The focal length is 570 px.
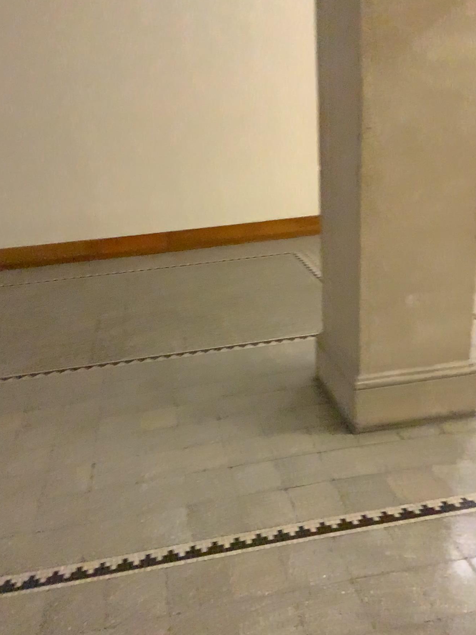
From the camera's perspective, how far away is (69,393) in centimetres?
326

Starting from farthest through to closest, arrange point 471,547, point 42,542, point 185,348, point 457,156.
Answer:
point 185,348 > point 457,156 > point 42,542 > point 471,547

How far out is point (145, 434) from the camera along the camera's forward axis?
281cm

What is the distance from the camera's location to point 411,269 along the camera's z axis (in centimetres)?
248

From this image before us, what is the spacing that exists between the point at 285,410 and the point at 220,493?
2.30ft

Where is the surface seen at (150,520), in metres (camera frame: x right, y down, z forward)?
(-0.34, 0.79, 2.23)

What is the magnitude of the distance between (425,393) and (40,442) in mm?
1863

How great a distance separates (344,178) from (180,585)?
66.4 inches

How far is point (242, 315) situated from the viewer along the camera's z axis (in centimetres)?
420

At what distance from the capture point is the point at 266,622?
1.77 metres

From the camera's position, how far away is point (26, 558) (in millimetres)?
2097

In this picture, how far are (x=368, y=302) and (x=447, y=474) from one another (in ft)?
2.55

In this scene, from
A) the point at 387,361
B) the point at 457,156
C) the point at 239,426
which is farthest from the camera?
the point at 239,426

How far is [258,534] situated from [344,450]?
2.06 ft

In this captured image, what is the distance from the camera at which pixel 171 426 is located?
2.87m

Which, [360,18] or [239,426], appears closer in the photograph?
[360,18]

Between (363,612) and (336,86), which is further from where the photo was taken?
(336,86)

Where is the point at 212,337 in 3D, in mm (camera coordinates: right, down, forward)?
(-172, 133, 3869)

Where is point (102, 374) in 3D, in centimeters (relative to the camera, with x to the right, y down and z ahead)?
(-82, 35, 346)

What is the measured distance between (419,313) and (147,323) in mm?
2204

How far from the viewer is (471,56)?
2200mm

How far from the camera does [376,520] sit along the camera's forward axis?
7.01ft

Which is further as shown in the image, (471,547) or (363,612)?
(471,547)
